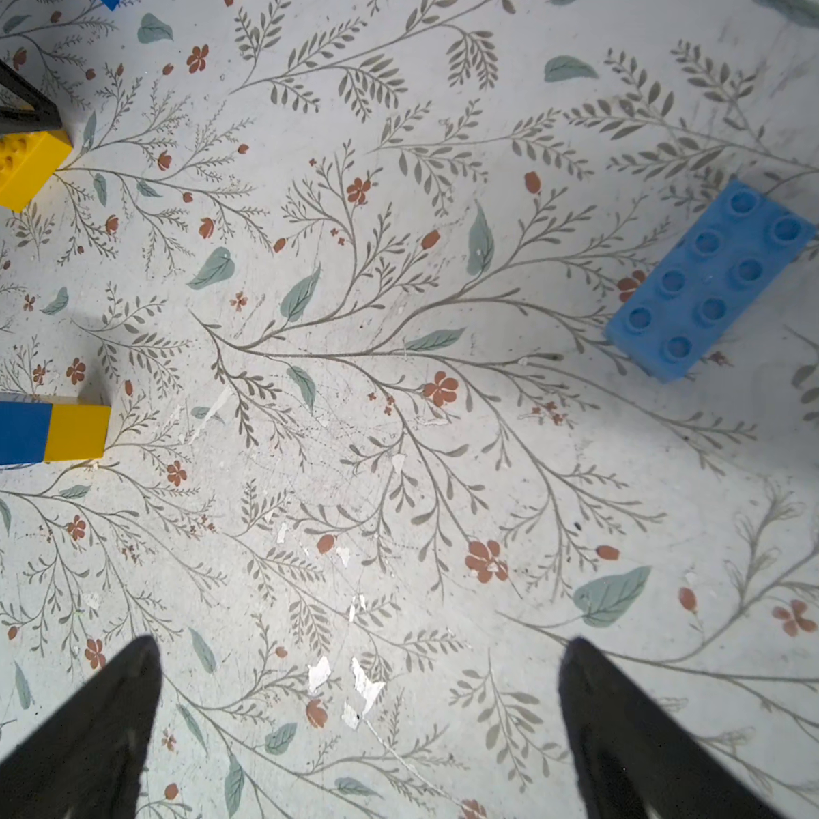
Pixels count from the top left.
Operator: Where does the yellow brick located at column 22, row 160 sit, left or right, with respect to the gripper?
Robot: Pretty sure it's left.
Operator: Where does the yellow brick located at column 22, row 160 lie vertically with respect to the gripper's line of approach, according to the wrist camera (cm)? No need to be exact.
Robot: 9 centimeters up in the wrist view.
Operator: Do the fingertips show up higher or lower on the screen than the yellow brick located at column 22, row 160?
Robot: In the image, the fingertips appear lower than the yellow brick located at column 22, row 160.
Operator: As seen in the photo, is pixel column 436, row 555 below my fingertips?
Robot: No.
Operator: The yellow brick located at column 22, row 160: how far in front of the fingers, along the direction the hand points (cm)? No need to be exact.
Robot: 28 centimeters forward.
